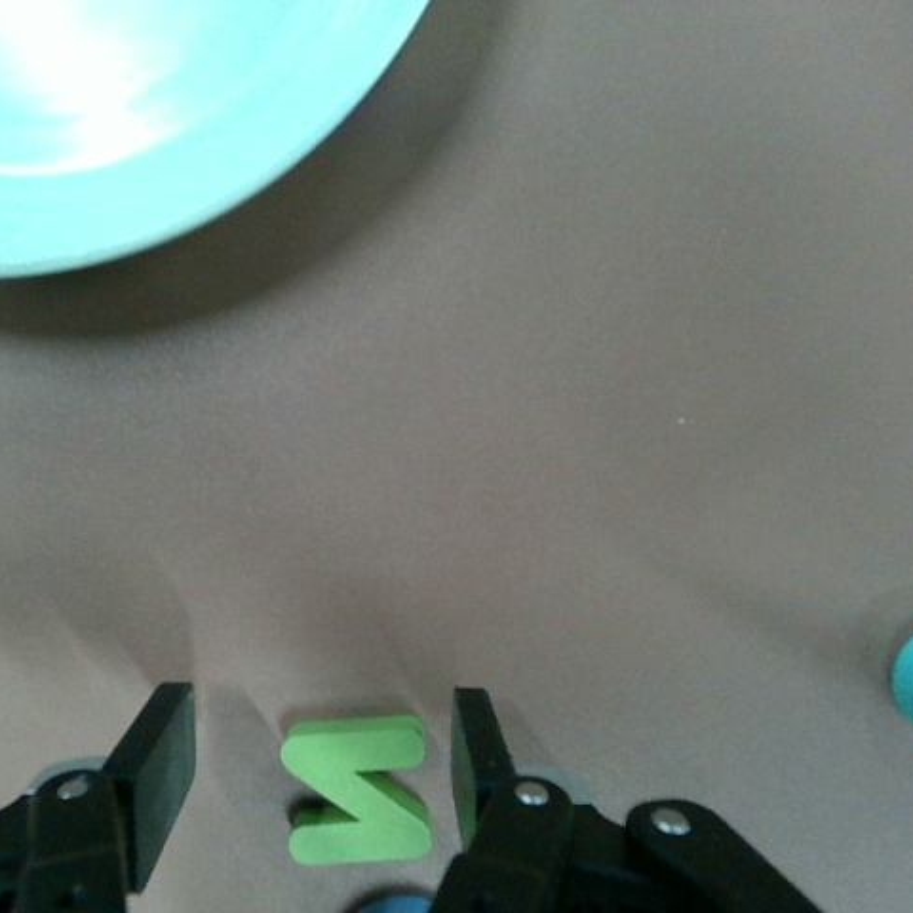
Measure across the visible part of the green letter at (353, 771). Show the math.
True size: about 3.2 cm
Edge pixels: (350, 717), (360, 861)
Apparent size = sqrt((360 - 350)^2 + (861 - 717)^2) = 144 px
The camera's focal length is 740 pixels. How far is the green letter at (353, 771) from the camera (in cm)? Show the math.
Depth = focal length * true size / apparent size = 740 * 3.2 / 144 = 16.4 cm
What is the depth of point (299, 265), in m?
0.165
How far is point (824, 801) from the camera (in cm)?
16.6
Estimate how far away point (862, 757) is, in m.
0.165
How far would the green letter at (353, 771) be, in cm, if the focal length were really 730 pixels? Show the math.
Depth = focal length * true size / apparent size = 730 * 3.2 / 144 = 16.2 cm
